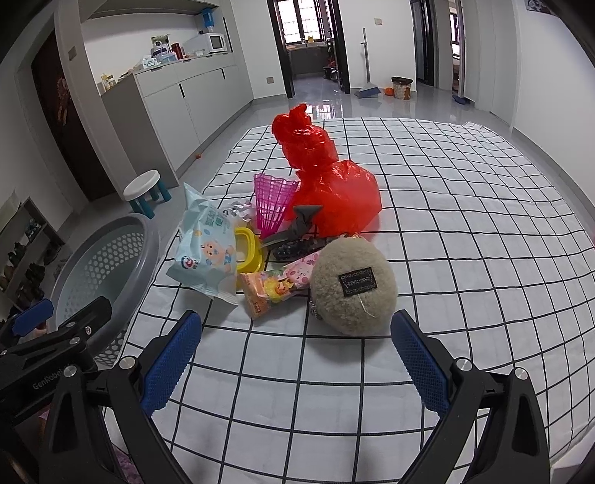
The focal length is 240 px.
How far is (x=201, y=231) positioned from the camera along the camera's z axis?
19.0cm

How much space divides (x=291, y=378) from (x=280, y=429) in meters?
0.042

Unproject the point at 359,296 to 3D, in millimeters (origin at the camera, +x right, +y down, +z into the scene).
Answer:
(41, 36, 152)

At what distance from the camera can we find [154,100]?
3.444 ft

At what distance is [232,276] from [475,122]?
9.451ft

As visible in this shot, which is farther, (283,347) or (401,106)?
(401,106)

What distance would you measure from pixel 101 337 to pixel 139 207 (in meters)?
1.363

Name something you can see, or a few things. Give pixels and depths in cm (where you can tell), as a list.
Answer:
- pale blue wipes pack (207, 256): 18.1 cm
- pink mesh cone (274, 202)
- grid-patterned sheet (448, 222): 24.0 cm
- knotted red plastic bag (333, 183): 21.7 cm
- yellow bowl (251, 252): 22.4 cm
- beige plush pouch (352, 287): 15.4 cm

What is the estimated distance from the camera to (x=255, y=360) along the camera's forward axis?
16.9cm

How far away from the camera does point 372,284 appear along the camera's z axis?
15.5 cm

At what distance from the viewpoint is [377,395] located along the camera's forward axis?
0.136 metres

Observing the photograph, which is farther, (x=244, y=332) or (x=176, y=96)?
(x=176, y=96)

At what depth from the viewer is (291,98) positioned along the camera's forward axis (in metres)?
2.708

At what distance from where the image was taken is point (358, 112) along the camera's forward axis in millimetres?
1970

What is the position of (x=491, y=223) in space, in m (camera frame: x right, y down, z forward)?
(0.251, -0.027, 0.227)

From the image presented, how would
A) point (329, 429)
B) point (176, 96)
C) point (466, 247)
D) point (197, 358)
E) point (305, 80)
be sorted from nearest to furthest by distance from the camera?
point (329, 429)
point (197, 358)
point (466, 247)
point (176, 96)
point (305, 80)

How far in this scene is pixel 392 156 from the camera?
36.2 cm

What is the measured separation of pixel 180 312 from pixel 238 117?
8.652 feet
